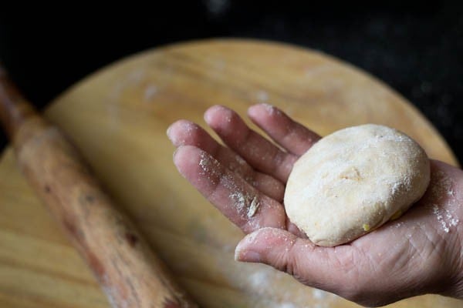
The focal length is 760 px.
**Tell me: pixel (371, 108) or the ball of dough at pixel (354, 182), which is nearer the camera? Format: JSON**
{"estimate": "ball of dough at pixel (354, 182)"}

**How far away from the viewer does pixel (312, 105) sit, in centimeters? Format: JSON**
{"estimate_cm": 50.0}

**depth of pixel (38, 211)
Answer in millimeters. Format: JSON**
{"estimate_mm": 471}

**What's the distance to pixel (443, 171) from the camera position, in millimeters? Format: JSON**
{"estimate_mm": 382}

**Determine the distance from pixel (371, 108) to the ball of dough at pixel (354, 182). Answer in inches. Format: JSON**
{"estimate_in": 5.4}

